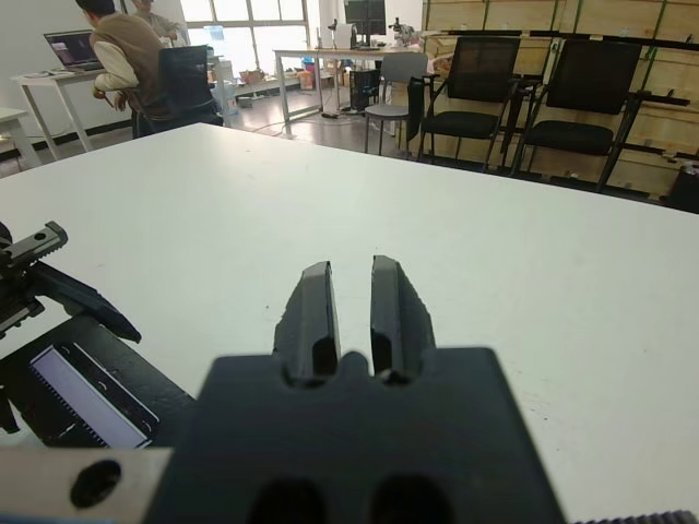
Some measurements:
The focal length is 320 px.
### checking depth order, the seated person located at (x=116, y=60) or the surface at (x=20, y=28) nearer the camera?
the seated person located at (x=116, y=60)

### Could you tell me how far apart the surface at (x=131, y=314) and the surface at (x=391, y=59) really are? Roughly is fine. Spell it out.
two hundred sixty-four centimetres

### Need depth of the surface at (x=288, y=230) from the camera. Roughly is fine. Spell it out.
forty-one centimetres

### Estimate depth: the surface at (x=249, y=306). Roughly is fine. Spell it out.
thirty centimetres

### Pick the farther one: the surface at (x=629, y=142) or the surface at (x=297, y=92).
the surface at (x=297, y=92)

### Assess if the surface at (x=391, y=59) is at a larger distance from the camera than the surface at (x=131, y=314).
yes

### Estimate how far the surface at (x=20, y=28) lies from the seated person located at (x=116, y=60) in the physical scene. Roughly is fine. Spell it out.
one hundred seventy-eight centimetres

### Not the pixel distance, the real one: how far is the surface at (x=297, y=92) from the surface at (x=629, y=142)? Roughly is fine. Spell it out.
three hundred eighty-four centimetres

